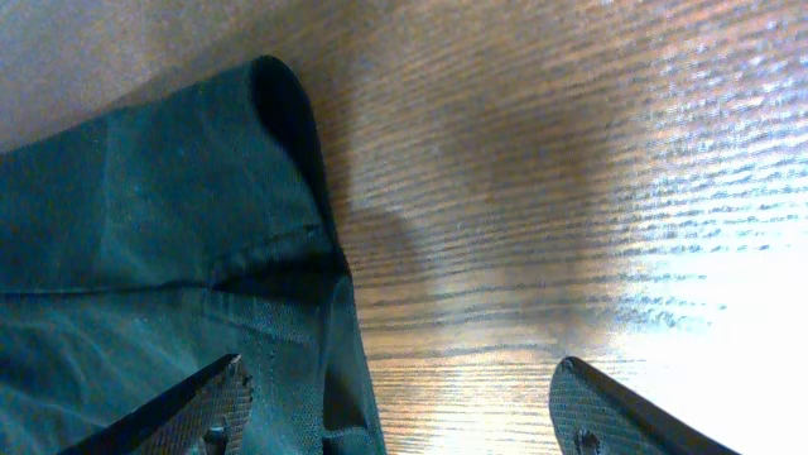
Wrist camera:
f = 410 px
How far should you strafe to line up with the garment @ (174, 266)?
8.8 cm left
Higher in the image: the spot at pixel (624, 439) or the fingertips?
the fingertips
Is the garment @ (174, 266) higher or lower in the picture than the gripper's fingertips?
higher
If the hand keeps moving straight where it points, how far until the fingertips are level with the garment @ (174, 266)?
approximately 6.5 cm
